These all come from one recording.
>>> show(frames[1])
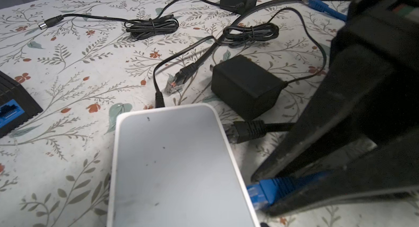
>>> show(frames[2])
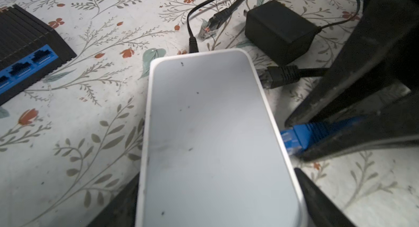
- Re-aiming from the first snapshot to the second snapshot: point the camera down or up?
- Down
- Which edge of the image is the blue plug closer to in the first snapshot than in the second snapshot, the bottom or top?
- Bottom
